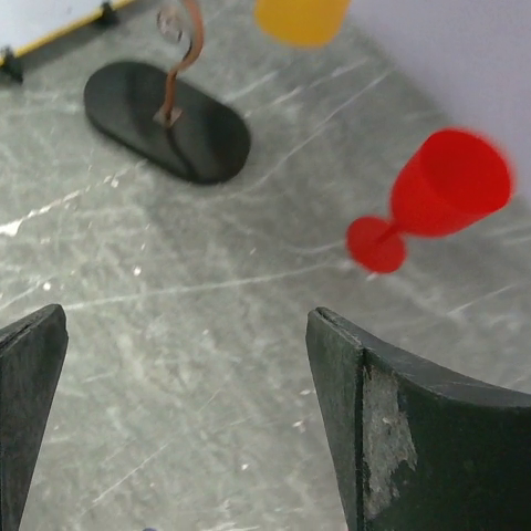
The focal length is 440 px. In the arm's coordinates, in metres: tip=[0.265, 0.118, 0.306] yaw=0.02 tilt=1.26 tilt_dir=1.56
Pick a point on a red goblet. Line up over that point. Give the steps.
Red goblet: at (456, 181)
Spot straight below the gripper: (167, 392)
Error right in the image ≈ 0.261 m
Error up in the image ≈ 0.184 m
Image right, in the arm's axes = (cos(yaw), sin(yaw)) = (cos(0.02), sin(0.02)) = (1.000, 0.020)
Image up, in the arm's axes = (-sin(yaw), cos(yaw)) = (-0.020, 1.000)
Move = error right * image right + error up * image up = 0.261 * (1.000, 0.020) + 0.184 * (-0.020, 1.000) = (0.257, 0.189) m
Target = tip + move = (0.265, 0.118) + (0.257, 0.189) = (0.522, 0.307) m
Distance to move = sqrt(0.257^2 + 0.189^2) = 0.319 m
Lined up to begin with (within 0.02 m)? 0.319 >= 0.02, so no
